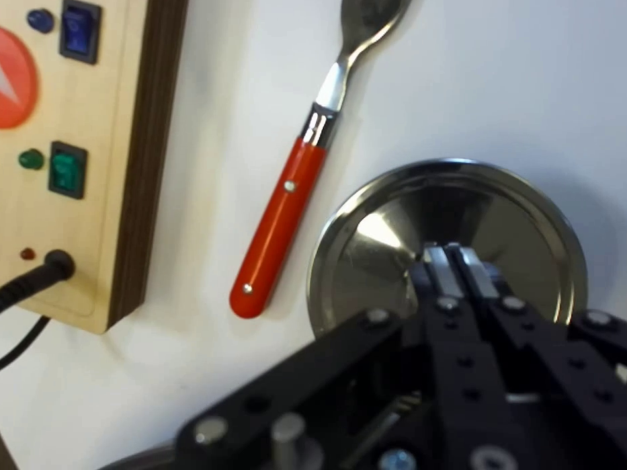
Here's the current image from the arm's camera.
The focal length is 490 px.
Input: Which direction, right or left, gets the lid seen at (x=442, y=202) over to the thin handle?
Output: left
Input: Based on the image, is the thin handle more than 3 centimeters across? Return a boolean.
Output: false
